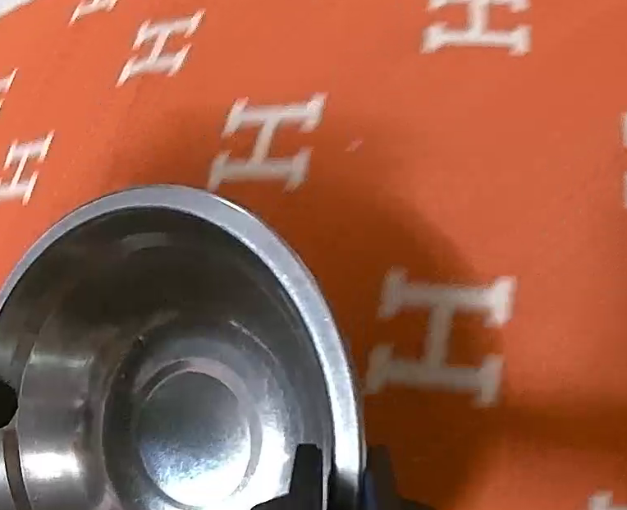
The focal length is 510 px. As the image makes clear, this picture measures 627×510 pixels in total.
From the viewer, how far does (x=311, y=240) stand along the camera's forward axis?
0.197 m

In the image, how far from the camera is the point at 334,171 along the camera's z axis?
0.669 ft

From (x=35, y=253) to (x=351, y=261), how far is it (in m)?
0.115

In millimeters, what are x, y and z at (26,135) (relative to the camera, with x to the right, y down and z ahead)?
(-188, -85, 288)

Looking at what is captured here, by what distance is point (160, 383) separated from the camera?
0.175m

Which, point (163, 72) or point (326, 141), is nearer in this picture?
point (326, 141)

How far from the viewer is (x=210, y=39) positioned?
0.256 m

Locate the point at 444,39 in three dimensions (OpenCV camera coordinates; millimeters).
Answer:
(58, -100, 210)

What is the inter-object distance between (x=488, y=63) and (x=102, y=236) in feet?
0.555

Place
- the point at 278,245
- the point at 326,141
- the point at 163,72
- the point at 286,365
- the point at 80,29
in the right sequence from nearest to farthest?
the point at 278,245 < the point at 286,365 < the point at 326,141 < the point at 163,72 < the point at 80,29

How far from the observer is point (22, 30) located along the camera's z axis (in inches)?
13.70

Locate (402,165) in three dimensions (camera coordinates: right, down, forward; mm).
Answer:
(35, -36, 195)

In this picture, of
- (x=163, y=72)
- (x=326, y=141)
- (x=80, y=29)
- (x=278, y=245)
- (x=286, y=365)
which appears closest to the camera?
(x=278, y=245)

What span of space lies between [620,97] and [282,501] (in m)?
0.198

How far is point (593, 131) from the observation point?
0.175m

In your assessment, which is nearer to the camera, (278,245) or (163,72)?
(278,245)

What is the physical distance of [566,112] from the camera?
0.596 feet

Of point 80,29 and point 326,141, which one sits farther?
point 80,29

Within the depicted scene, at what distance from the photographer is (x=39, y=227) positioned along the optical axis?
254 mm

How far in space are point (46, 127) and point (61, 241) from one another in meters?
0.172

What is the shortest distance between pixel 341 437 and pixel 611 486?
10.4cm

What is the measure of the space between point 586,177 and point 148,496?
0.205 m

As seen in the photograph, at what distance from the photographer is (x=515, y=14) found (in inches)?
8.03
